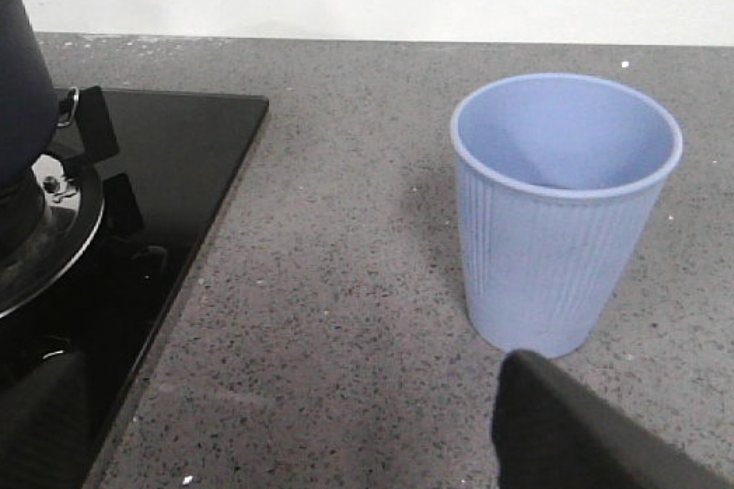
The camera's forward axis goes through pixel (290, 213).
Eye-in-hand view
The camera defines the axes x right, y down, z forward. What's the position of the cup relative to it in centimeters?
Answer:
(11.6, -2.4, 29.0)
